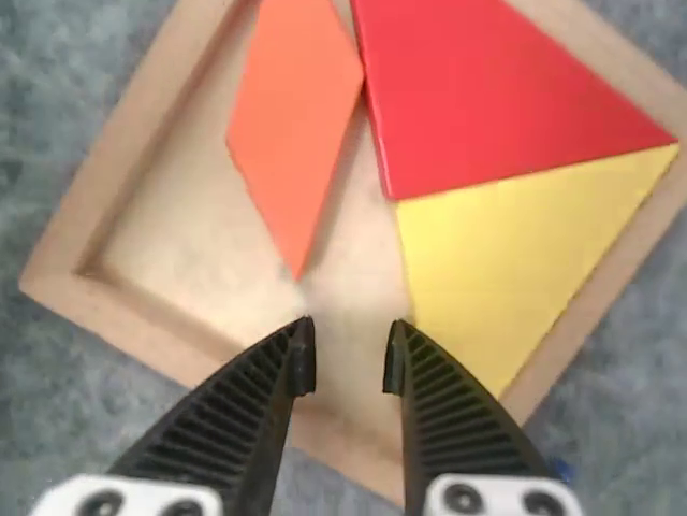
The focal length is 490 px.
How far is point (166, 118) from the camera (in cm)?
11.3
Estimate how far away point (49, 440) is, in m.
0.13
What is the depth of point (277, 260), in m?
0.12
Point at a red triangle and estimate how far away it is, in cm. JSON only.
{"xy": [483, 86], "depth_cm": 11.1}
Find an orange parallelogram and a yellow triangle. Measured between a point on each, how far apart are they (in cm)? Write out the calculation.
Orange parallelogram: at (292, 118), depth ≈ 11.1 cm
Yellow triangle: at (515, 247), depth ≈ 11.8 cm
Gap in the image plane ≈ 6.1 cm
Depth gap = 11.8 − 11.1 = 0.7 cm
Total distance = √(gap in the image plane² + depth gap²) = √(6.1² + 0.7²) = 6.1 cm
